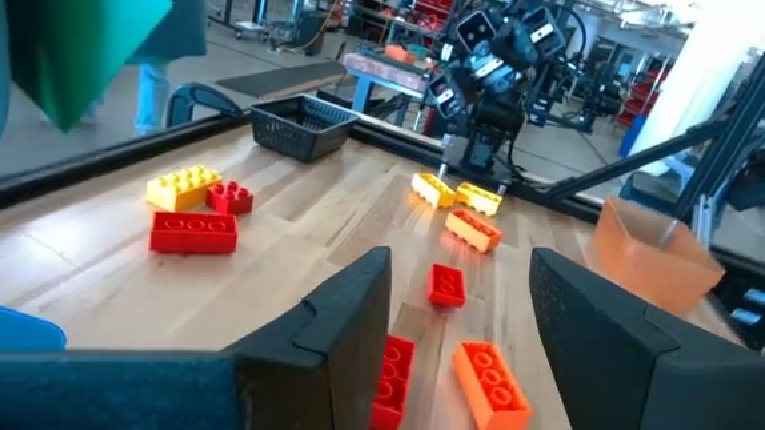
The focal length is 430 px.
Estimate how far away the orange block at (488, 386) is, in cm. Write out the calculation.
Physical size ≈ 3.8 cm
Edges: (465, 396), (513, 376)
Apparent size = √((513 - 465)² + (396 - 376)²) = 52 px
Distance from the camera = focal length × physical size / apparent size = 430 × 3.8 / 52 = 31.4 cm
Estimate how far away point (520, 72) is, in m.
0.62
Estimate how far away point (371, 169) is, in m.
0.67
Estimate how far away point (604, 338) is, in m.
0.07
